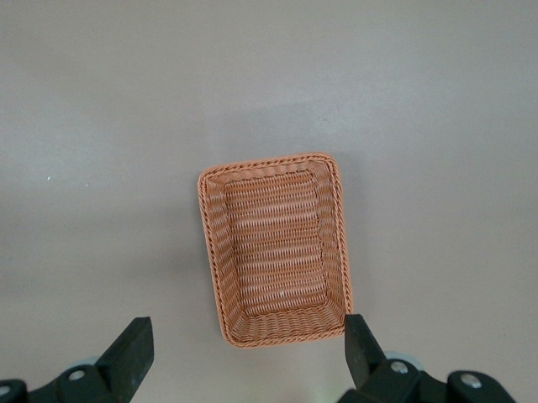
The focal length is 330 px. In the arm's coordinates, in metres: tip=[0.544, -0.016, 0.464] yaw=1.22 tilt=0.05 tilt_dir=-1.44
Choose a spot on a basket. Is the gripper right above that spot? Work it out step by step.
Basket: at (273, 211)
Going straight down, the gripper lands at: (272, 203)
Gap right in the image ≈ 0.002 m
Gap up in the image ≈ -0.016 m
Image right, in the arm's axes = (cos(yaw), sin(yaw)) = (cos(1.22), sin(1.22)) = (0.344, 0.939)
Image up, in the arm's axes = (-sin(yaw), cos(yaw)) = (-0.939, 0.344)
Move = gap right · image right + gap up · image up = 0.002 · (0.344, 0.939) + (-0.016) · (-0.939, 0.344) = (0.016, -0.004) m
New position = tip + move = (0.544, -0.016) + (0.016, -0.004) = (0.560, -0.020) m
Length of the move = √(0.016² + (-0.004)²) = 0.016 m
Lined up (within 0.02 m)? 0.016 < 0.02, so yes
